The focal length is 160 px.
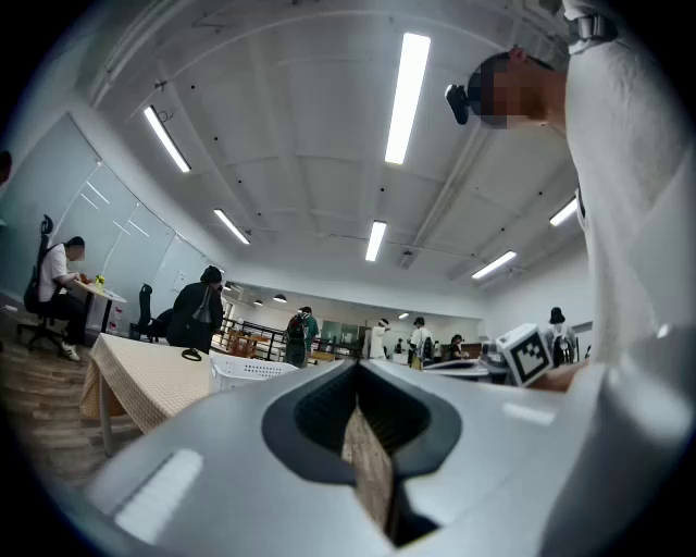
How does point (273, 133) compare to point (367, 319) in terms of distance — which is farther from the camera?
point (367, 319)

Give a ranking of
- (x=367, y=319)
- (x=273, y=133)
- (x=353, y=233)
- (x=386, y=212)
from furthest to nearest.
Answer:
(x=367, y=319)
(x=353, y=233)
(x=386, y=212)
(x=273, y=133)

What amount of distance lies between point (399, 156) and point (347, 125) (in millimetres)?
1186

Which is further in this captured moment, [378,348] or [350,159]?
[378,348]

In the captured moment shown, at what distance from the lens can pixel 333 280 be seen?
446.7 centimetres

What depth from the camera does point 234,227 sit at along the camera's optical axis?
2.958m

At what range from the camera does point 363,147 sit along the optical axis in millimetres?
2124

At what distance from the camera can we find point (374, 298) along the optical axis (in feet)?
14.260

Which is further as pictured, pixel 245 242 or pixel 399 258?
pixel 399 258

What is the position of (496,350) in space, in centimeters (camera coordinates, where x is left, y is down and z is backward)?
(-22.2, 11.2, -19.0)

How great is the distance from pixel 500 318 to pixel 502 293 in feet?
2.437

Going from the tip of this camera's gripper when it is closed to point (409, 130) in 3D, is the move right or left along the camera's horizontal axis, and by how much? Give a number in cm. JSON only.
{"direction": "right", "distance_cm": 50.4}

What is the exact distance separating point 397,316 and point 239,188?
549.8cm

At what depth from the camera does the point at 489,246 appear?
3149 mm

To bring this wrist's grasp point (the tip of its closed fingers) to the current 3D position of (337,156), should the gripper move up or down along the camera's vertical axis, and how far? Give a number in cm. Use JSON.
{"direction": "up", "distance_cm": 204.7}

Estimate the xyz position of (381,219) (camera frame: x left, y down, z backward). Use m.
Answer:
(-0.650, -1.272, -3.409)

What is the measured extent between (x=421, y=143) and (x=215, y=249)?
5.167 metres

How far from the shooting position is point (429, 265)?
450.2 cm

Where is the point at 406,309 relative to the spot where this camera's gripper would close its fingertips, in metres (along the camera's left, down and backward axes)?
(-1.480, 0.805, -4.160)

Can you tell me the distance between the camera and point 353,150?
86.58 inches

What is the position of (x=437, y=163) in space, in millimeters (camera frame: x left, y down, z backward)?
(-1290, -1705, -1991)

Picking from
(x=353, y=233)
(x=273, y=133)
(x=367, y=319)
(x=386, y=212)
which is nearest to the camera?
(x=273, y=133)

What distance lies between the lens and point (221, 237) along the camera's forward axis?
384.1 cm

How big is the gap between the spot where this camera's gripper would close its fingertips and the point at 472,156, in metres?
2.861

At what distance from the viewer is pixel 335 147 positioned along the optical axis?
2.179 metres

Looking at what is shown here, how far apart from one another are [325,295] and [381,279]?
159.2cm

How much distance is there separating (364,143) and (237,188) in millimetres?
2822
